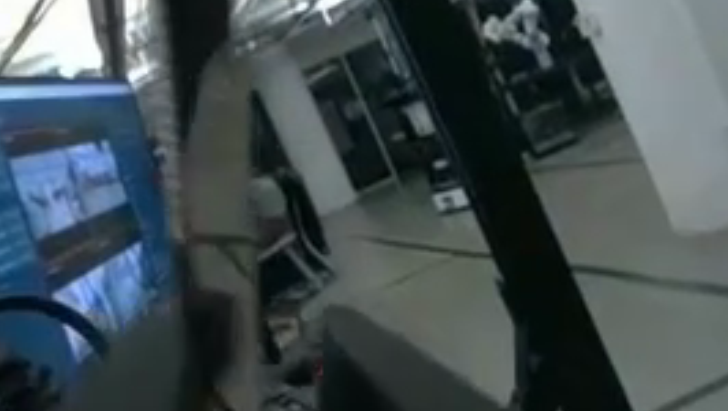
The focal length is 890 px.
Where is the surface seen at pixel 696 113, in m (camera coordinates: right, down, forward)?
(1.458, -0.419, 4.382)

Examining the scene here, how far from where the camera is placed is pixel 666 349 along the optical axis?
3.527 metres

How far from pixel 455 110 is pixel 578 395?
210mm

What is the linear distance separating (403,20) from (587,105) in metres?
5.339

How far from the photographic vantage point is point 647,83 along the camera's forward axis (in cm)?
443.9

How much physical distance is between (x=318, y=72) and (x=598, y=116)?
1.735 meters

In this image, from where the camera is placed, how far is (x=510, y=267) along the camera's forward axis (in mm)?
625

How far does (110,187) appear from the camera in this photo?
1.204 metres

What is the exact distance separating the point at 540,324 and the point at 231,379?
558mm

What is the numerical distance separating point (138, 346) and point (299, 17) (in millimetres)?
5557

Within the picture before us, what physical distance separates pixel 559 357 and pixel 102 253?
66.3 centimetres

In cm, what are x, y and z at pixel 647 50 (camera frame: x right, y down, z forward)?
(125.4, -71.1, 438.3)

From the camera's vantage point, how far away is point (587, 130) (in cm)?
584.6

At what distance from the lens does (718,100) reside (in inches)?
169.93

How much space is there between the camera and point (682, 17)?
425.1 cm

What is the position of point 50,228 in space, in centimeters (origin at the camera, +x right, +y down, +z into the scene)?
(-36.1, 2.7, 97.9)

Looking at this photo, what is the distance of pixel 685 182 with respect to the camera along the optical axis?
4.534m

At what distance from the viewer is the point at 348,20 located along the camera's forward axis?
559.3 cm
